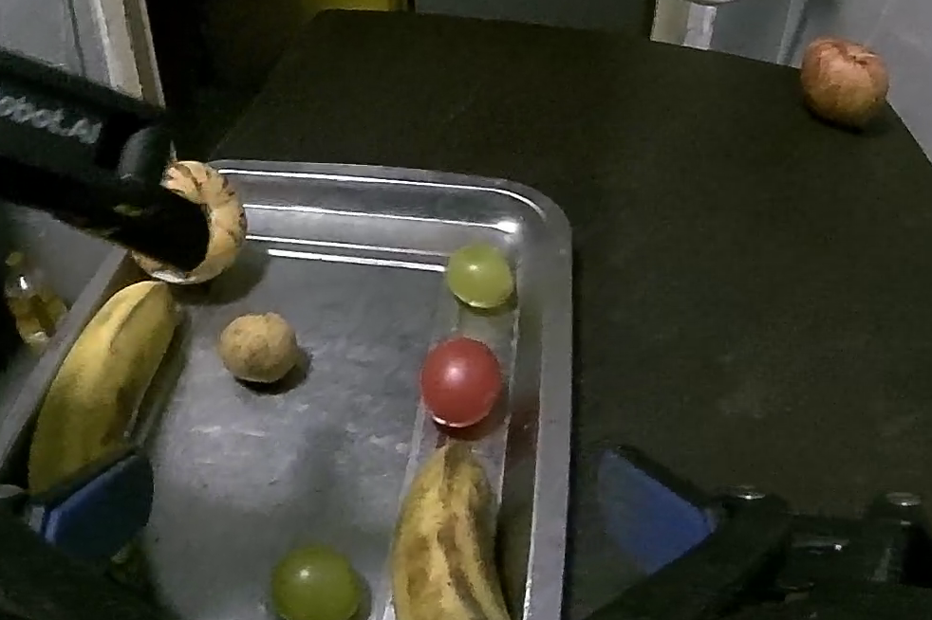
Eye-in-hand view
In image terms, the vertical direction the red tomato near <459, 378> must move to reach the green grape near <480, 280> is up.
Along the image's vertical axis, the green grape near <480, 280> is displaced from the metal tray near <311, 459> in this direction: up.
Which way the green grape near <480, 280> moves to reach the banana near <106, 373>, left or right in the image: left.
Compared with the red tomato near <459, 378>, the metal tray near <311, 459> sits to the left in the photo.
